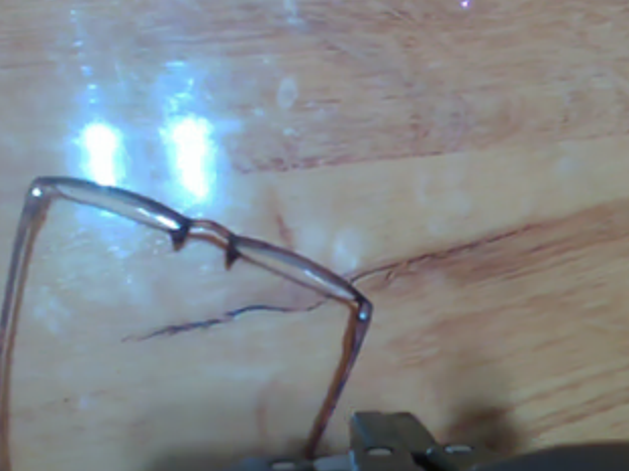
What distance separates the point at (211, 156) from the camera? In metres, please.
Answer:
0.351 m
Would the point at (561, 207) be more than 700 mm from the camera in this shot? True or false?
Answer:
False
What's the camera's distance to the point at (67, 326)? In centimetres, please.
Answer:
33.9 cm
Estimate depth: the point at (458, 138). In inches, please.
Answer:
14.5 in
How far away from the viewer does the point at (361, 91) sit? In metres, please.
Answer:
0.363 m
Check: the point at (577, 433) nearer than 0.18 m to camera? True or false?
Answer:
False
